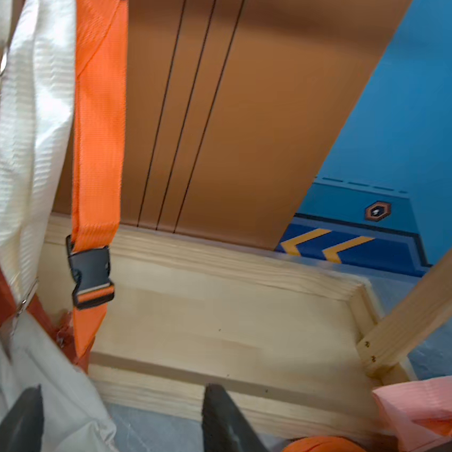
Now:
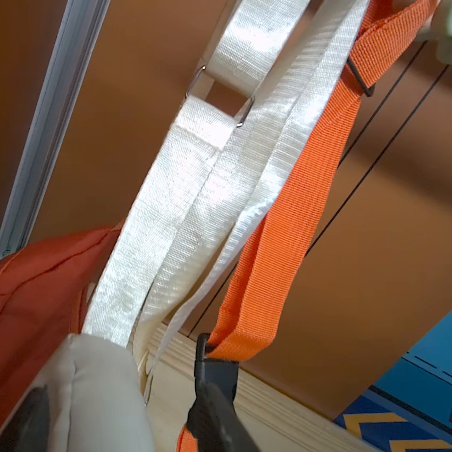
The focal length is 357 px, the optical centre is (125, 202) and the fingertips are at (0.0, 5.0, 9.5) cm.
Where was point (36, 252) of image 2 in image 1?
out of view
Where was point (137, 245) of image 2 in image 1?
out of view
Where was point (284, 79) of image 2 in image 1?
[24, 12]
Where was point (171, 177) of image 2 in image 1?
out of view
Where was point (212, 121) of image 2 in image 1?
out of view
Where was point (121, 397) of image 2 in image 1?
out of view
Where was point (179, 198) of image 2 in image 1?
out of view
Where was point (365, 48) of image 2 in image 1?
out of view
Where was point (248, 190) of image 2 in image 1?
[31, 122]
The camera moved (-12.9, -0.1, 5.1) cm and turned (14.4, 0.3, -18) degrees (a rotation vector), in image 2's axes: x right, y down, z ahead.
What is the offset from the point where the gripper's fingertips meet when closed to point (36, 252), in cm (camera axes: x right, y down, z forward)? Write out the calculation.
Same point in image 1: out of view, so can't triangulate
Estimated depth ≈ 26.2 cm
Right of the camera ≈ -6.6 cm
Down from the camera ≈ 3.4 cm
Offset = (right, down, depth) - fingertips = (-6.6, 3.4, 26.2) - (0.0, 5.0, 9.5) = (-6.6, -1.6, 16.7) cm
Would closing now pinch that exact spot? no
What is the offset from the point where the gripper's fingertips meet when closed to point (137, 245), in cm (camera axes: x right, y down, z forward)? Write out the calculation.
Same point in image 1: out of view, so can't triangulate
Estimated depth ≈ 18.9 cm
Right of the camera ≈ 0.6 cm
Down from the camera ≈ 2.1 cm
Offset = (right, down, depth) - fingertips = (0.6, 2.1, 18.9) - (0.0, 5.0, 9.5) = (0.6, -2.9, 9.4) cm
Would closing now pinch that exact spot? no
